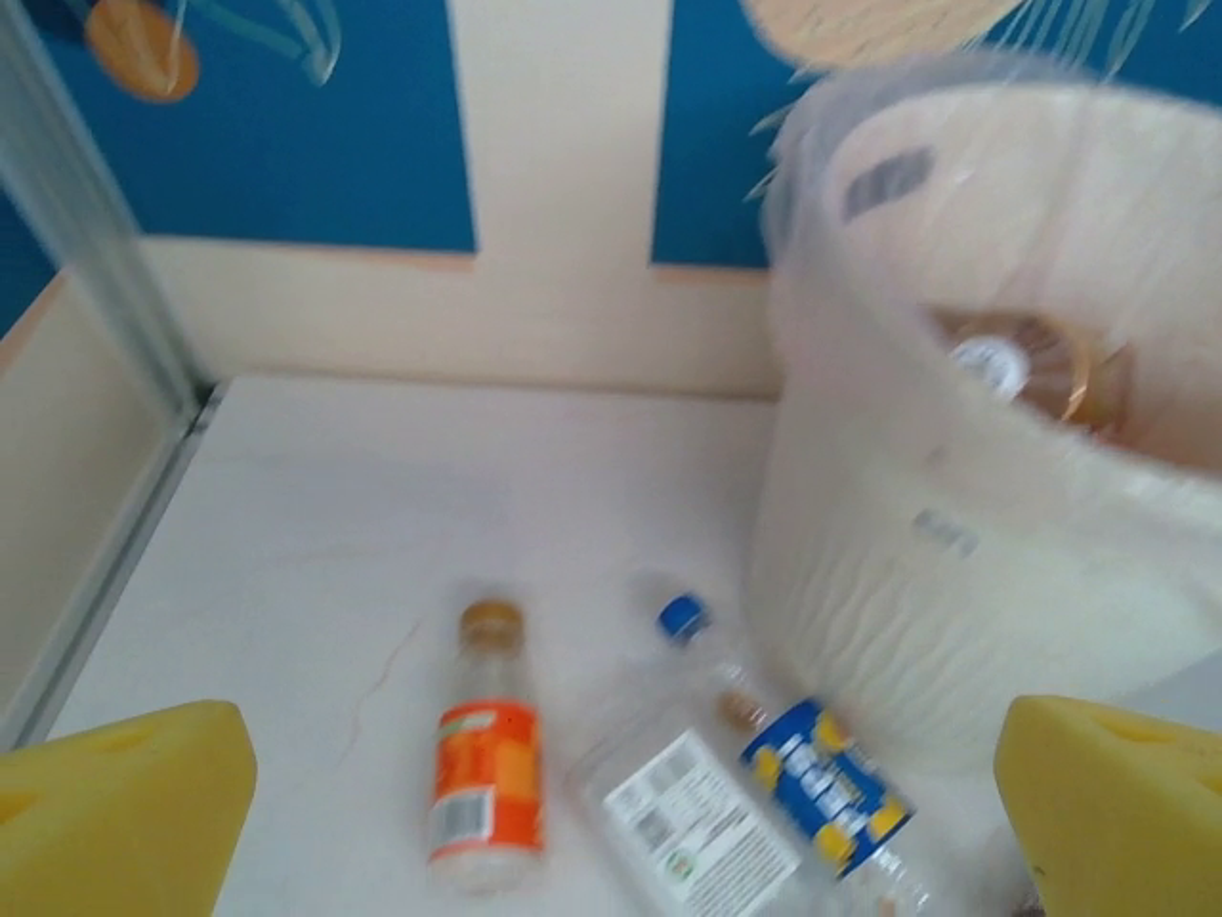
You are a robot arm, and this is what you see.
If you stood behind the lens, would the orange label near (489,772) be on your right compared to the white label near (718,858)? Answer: no
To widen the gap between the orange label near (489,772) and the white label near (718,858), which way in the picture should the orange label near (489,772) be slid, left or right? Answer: left
